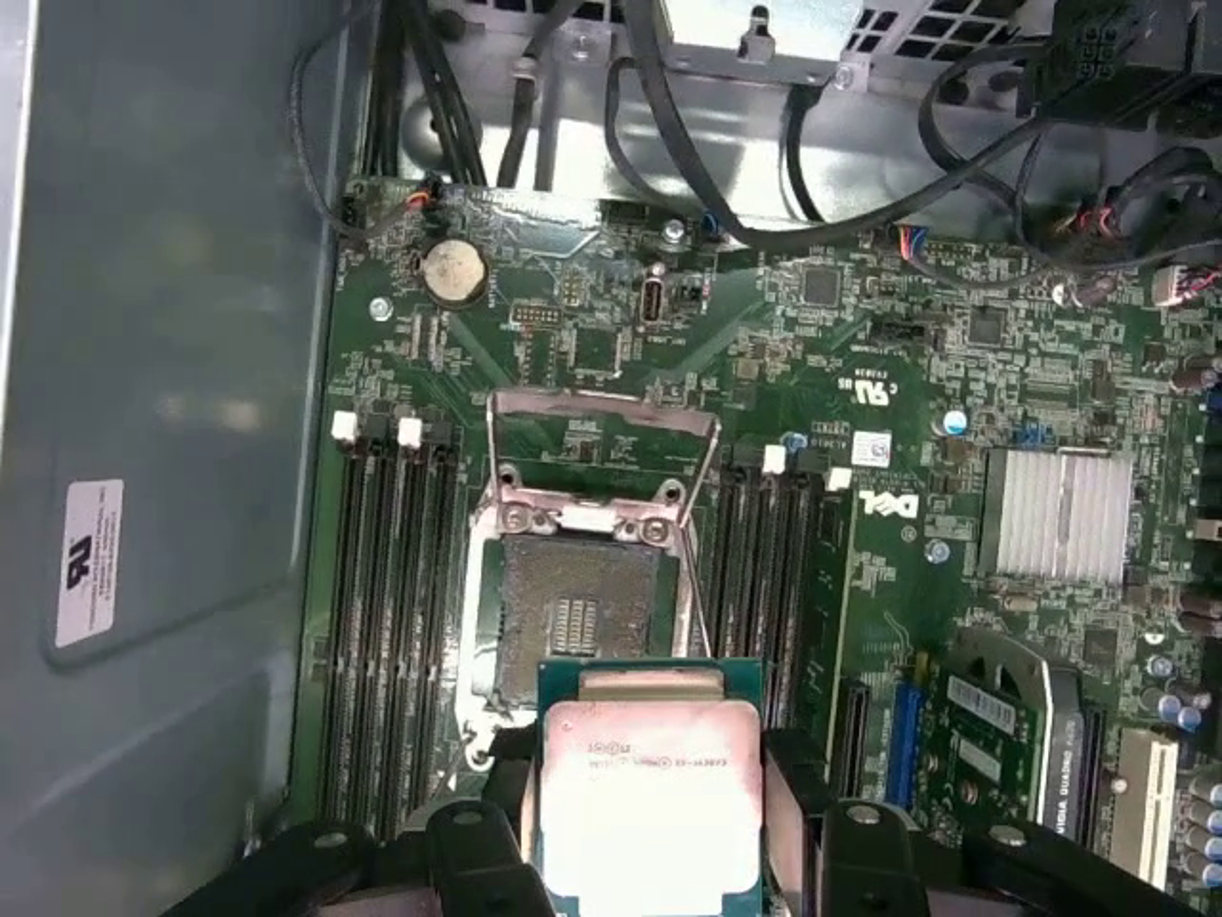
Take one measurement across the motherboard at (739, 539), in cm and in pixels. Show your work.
Actual size ≈ 31.1 cm
Edge pixels: (314, 502), (1206, 581)
Apparent size = √((1206 - 314)² + (581 - 502)²) = 895 px
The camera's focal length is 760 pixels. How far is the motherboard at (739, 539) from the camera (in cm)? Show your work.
Depth = focal length × actual size / apparent size = 760 × 31.1 / 895 = 26.4 cm
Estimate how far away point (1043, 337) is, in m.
0.260
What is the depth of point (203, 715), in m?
0.196
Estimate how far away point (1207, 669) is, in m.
0.264
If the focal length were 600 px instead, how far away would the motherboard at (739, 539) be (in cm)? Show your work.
Depth = focal length × actual size / apparent size = 600 × 31.1 / 895 = 20.8 cm
